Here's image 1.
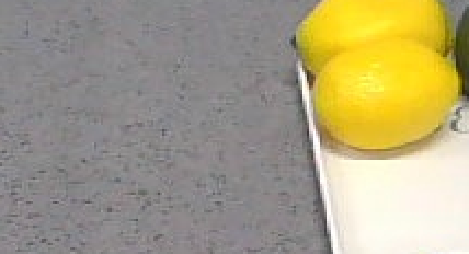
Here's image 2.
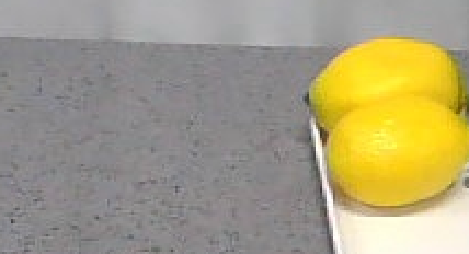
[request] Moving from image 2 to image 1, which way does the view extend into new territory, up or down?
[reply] down
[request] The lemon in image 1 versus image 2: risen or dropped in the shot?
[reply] risen
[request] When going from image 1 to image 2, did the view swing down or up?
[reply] up
